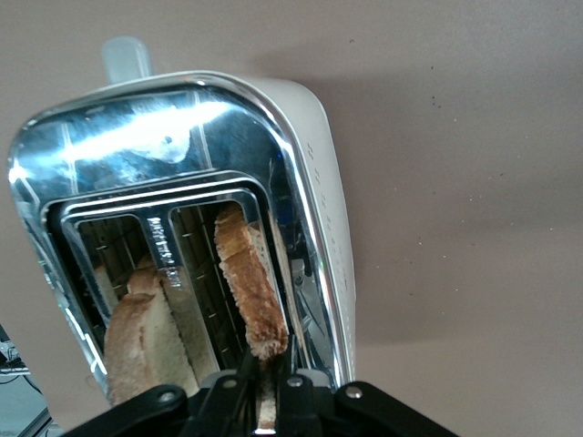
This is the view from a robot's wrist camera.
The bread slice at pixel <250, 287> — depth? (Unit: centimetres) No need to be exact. Along the camera's viewing axis, the bread slice at pixel <250, 287> is 15 centimetres out.
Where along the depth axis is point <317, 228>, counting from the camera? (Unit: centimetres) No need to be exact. From the viewpoint of this photo, point <317, 228> is 16 centimetres away.
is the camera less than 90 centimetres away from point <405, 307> Yep.
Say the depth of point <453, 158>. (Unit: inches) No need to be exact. The camera sees point <453, 158> at a depth of 12 inches.
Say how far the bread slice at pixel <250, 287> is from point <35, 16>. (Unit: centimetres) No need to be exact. The segment joining the bread slice at pixel <250, 287> and point <35, 16> has a length of 35 centimetres.
